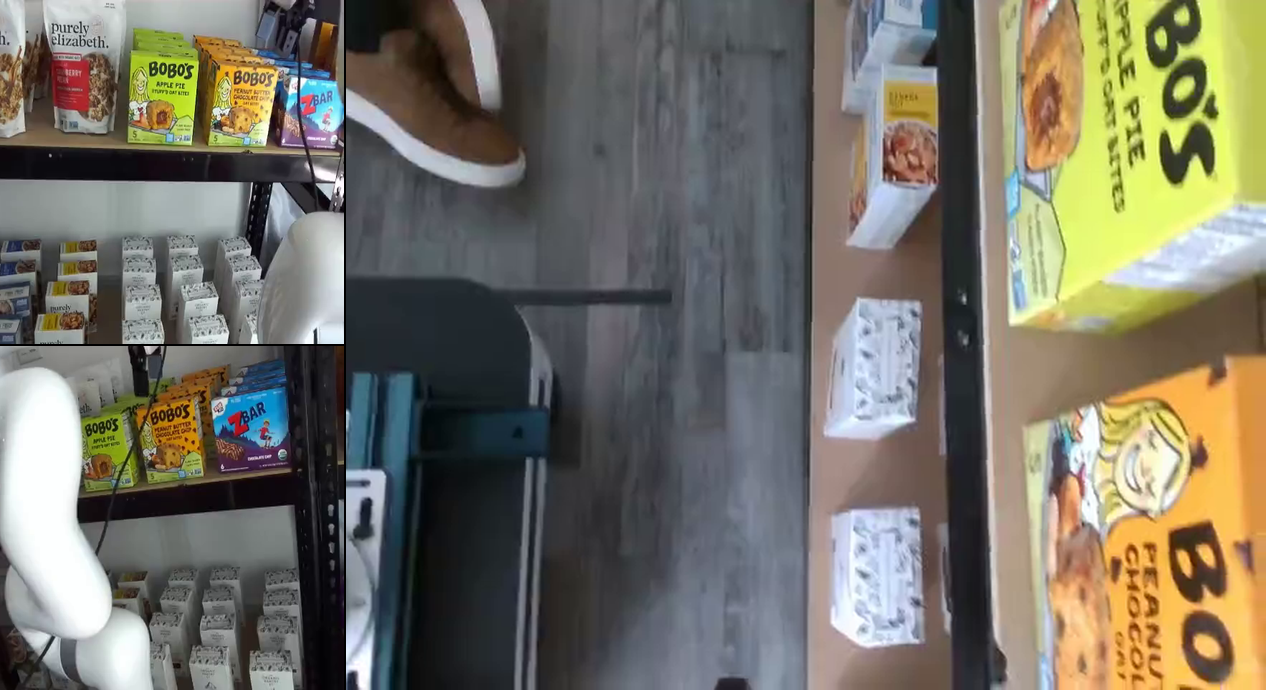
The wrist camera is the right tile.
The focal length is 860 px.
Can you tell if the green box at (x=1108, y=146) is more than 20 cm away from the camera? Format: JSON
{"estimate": true}

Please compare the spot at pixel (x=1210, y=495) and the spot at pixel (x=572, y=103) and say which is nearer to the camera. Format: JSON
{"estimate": "spot at pixel (x=1210, y=495)"}

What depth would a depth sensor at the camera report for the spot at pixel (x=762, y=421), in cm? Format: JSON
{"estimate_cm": 108.7}

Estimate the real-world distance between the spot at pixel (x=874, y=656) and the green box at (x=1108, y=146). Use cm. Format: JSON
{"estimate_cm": 78.2}

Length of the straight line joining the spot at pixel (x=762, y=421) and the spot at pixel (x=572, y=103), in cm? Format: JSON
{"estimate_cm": 49.2}

